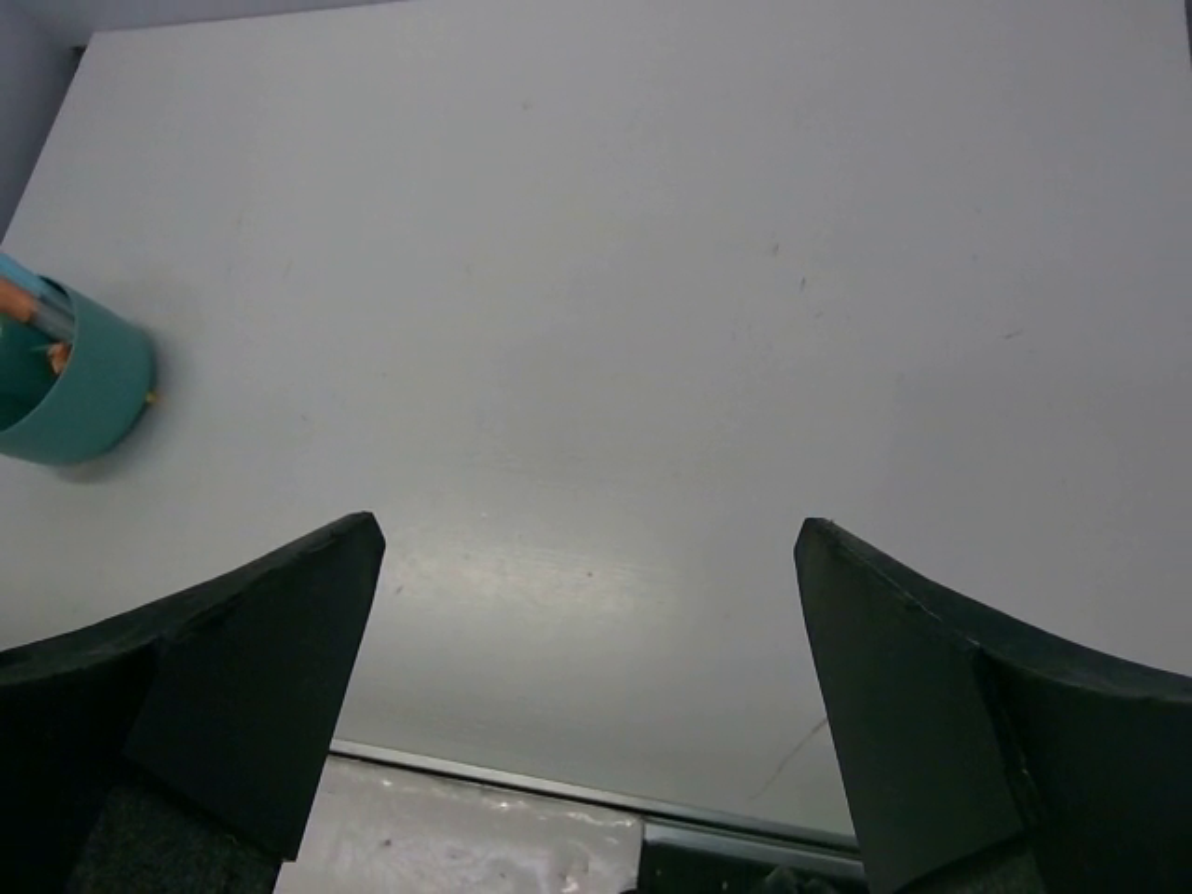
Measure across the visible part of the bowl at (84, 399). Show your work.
Actual span ~ 14.2 cm
Edge pixels: (78, 293), (78, 462)
Span in the image = 462 - 293 = 169 px
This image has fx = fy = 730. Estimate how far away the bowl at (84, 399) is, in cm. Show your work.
Distance = focal length * actual span / span in the image = 730 * 14.2 / 169 = 61.3 cm
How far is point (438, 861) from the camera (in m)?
0.47
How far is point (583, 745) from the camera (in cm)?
48.0
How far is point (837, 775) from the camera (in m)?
0.44
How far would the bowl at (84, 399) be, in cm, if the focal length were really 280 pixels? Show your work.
Distance = focal length * actual span / span in the image = 280 * 14.2 / 169 = 23.5 cm
